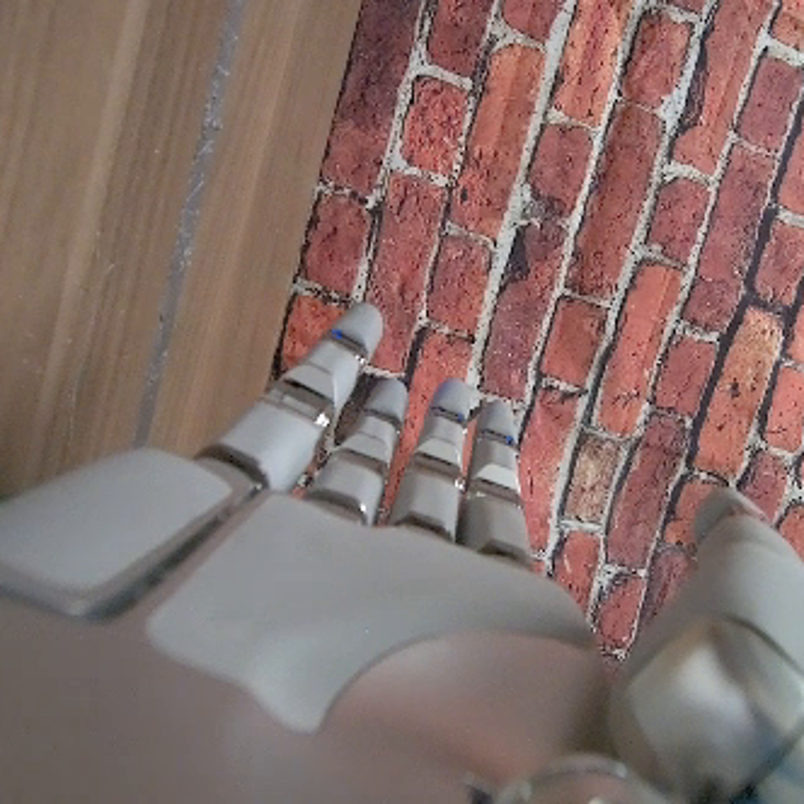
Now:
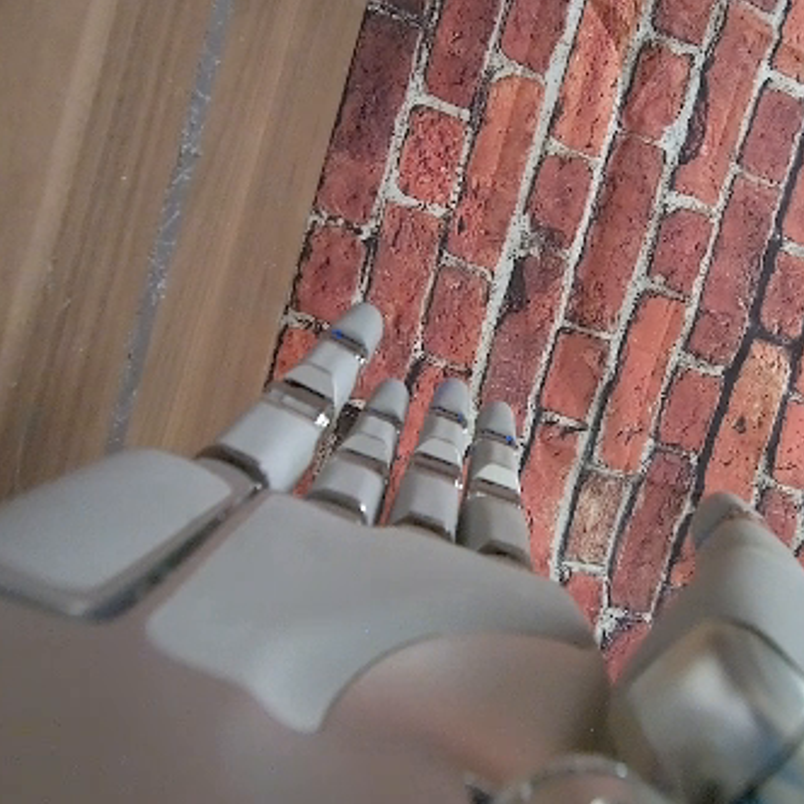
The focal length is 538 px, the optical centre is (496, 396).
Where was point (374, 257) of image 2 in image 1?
[379, 227]
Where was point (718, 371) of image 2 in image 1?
[712, 338]
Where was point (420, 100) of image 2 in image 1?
[422, 69]
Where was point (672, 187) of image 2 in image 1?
[670, 156]
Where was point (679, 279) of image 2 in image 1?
[676, 248]
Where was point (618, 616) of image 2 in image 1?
[615, 571]
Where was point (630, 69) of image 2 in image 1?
[631, 37]
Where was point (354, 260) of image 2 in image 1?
[360, 229]
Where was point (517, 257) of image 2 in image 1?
[518, 226]
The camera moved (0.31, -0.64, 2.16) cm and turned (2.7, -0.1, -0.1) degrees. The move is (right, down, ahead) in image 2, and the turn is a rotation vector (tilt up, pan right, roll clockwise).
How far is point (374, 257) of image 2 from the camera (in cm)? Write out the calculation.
Same point in image 1: (379, 227)
Lens distortion: small, but non-square pixels can throw off triangulation
Depth ≈ 53.6 cm
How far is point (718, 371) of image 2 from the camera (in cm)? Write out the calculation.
Same point in image 1: (712, 338)
Lens distortion: small
With the camera's turn undone = (712, 338) rotated by (-2.7, 0.1, 0.1) degrees = (712, 364)
Parallax in y = 364 - 371 = -7 px, too small to triangulate
Depth ≈ 60.4 cm
